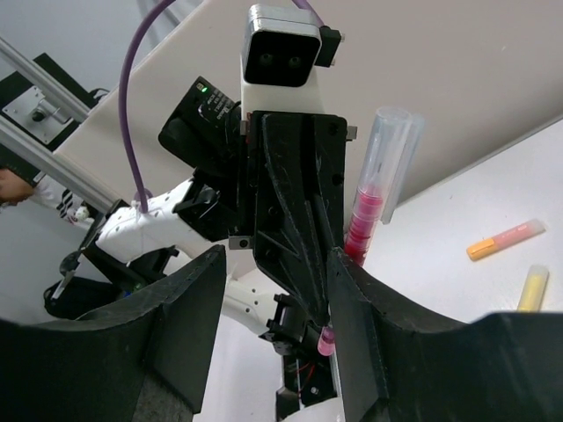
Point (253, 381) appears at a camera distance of 0.710 meters.
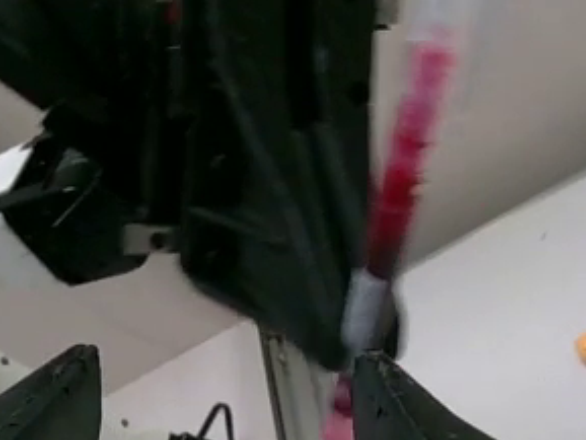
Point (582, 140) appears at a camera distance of 0.839 meters.
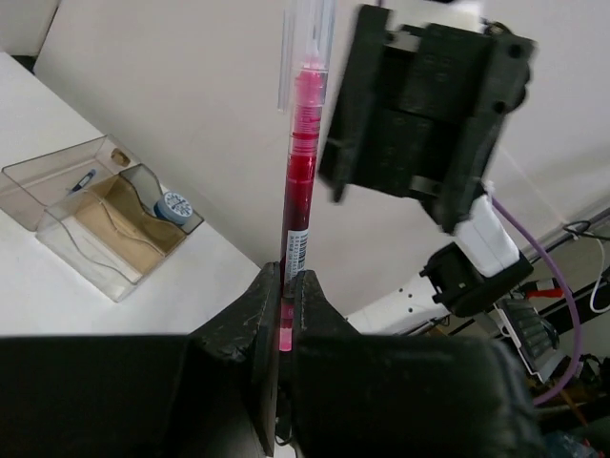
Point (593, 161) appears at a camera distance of 0.687 meters.
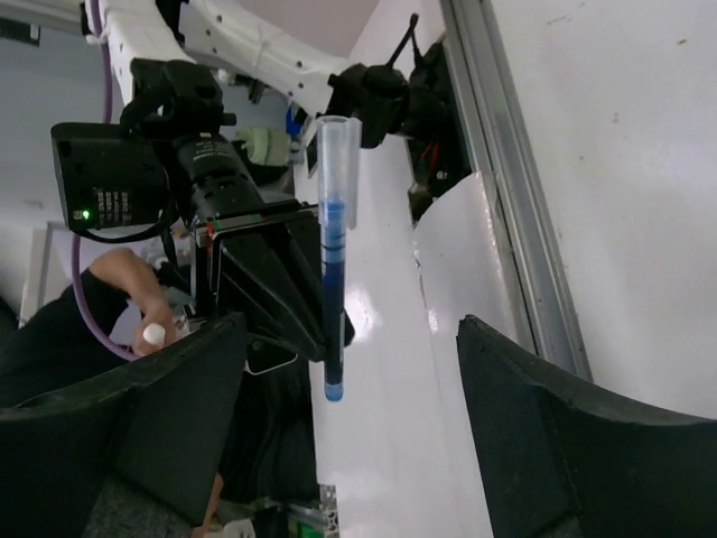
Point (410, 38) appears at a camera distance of 0.633 meters.
